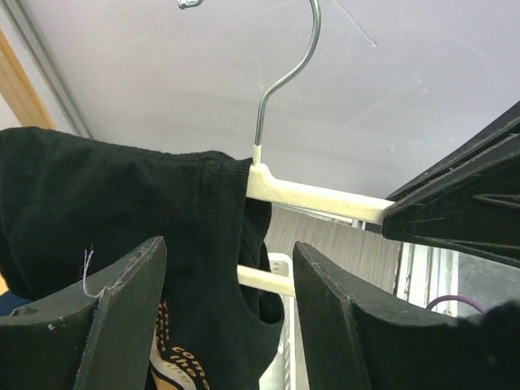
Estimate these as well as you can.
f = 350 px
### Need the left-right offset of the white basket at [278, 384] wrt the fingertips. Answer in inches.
2.5 inches right.

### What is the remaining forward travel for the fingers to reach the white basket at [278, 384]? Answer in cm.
3.5 centimetres.

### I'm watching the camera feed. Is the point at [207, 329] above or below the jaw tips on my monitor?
Below.

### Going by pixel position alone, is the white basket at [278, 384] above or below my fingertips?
Below.

